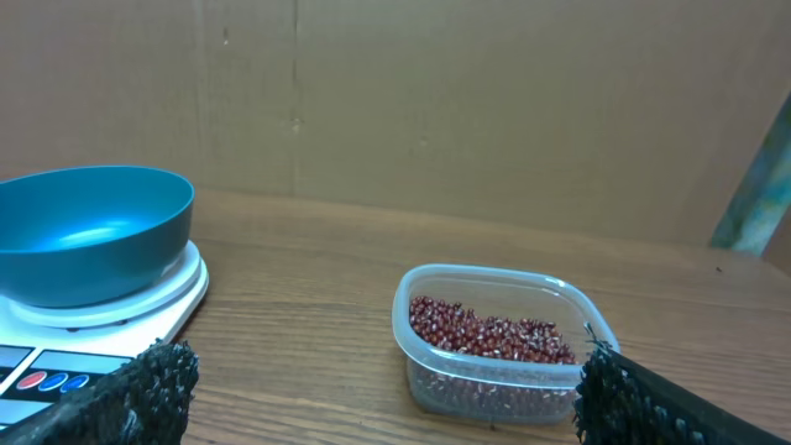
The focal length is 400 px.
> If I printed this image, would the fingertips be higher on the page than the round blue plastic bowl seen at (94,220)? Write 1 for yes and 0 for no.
0
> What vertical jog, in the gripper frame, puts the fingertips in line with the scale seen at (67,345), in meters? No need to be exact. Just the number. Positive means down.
0.13
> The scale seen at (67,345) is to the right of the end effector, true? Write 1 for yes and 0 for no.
0
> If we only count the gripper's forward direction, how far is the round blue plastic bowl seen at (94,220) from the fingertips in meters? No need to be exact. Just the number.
0.29
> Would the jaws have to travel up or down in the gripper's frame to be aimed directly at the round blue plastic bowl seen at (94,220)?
down
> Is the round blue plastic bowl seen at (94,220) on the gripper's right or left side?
left
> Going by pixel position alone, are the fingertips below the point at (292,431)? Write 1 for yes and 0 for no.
0
